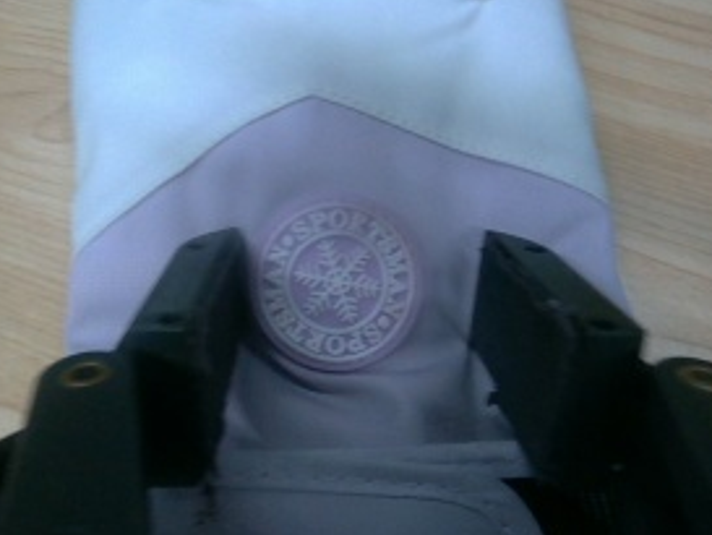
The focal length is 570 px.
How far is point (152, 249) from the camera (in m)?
0.099
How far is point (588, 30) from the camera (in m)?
0.148
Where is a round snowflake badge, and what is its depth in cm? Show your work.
Position in the image: (335, 277)
Endpoints: (337, 202), (337, 369)
Apparent size = 369 - 202 = 167 px
Real size ≈ 2.8 cm
Distance from the camera = focal length × real size / apparent size = 570 × 2.8 / 167 = 9.6 cm
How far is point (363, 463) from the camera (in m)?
0.083
